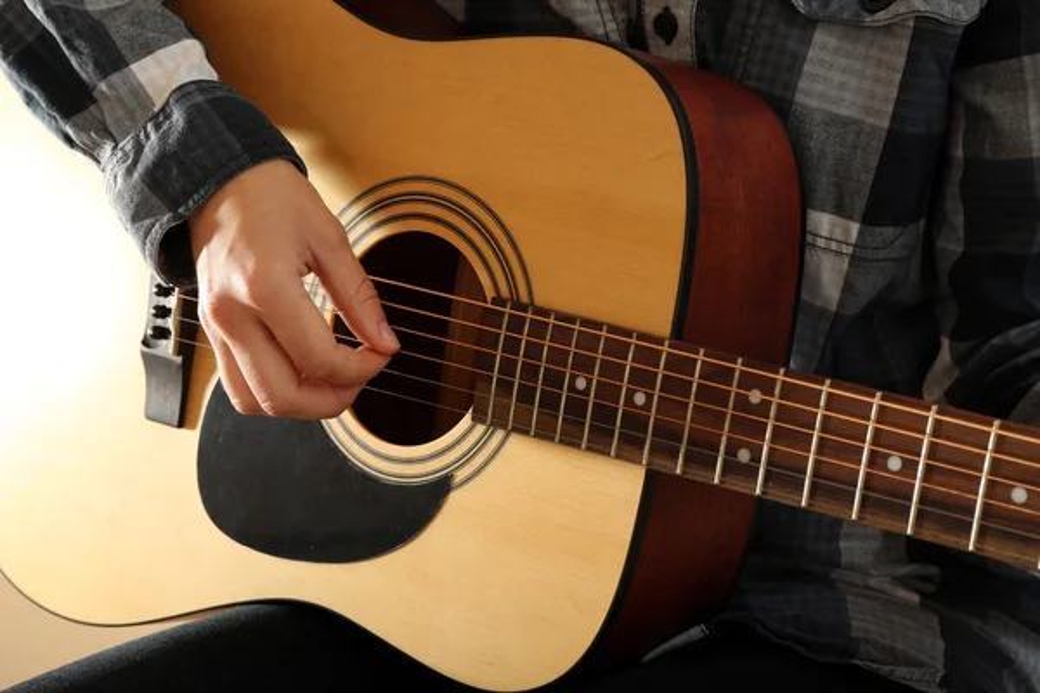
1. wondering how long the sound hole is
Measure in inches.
4.3in end to end.
